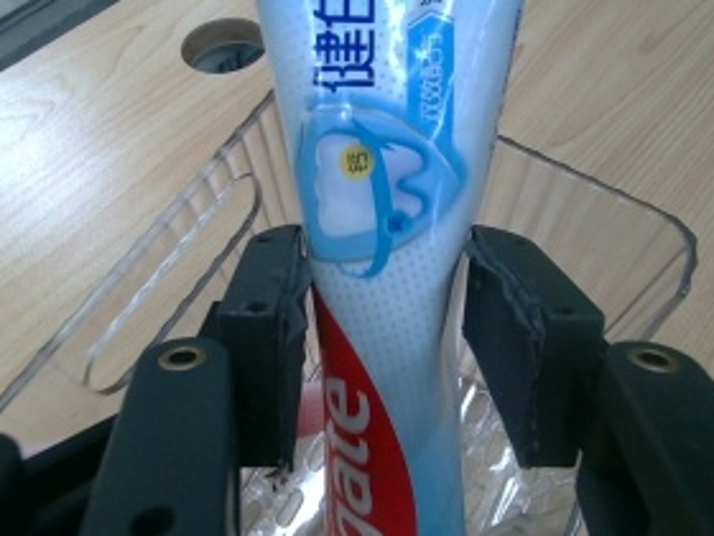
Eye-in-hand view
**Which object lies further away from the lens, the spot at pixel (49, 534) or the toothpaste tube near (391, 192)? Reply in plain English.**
The toothpaste tube near (391, 192).

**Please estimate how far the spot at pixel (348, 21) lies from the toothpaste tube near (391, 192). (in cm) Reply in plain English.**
Best guess: 2.5cm.

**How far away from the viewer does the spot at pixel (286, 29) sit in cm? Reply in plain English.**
Looks like 8.0cm.

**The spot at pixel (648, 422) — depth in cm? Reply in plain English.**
6.2cm from the camera.

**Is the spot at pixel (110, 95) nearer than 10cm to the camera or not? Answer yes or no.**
No.

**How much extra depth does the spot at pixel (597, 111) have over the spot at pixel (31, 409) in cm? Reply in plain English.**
My estimate is 7.4cm.

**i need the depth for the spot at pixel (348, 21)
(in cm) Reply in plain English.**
It's roughly 7.7cm from the lens.

